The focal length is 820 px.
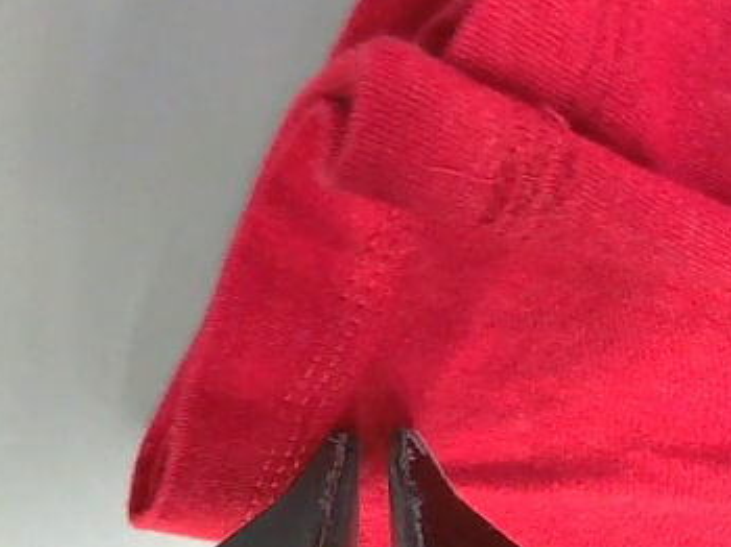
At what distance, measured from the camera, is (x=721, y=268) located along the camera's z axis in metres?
0.109

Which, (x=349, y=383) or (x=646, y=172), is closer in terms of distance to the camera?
(x=646, y=172)

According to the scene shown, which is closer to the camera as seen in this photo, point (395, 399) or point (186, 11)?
point (186, 11)

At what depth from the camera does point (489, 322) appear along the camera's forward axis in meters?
0.138

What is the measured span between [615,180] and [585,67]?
0.014 meters

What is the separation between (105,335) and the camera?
138mm

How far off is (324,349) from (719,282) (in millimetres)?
60

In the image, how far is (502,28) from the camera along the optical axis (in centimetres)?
9.7

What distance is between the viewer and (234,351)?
12.8 centimetres

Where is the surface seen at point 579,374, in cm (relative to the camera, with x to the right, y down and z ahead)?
(3.8, 1.8, 14.2)

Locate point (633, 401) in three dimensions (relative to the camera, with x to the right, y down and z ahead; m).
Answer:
(0.048, 0.023, 0.144)

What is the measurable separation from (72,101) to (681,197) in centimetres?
8.7

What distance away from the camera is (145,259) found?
0.438ft

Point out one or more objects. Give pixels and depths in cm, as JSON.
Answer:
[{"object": "red cloth", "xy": [669, 199], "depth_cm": 10.3}]

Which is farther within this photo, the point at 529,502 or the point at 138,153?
the point at 529,502

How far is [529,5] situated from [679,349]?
0.072 m

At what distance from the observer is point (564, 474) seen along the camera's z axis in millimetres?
149

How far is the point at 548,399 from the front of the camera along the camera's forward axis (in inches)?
5.66
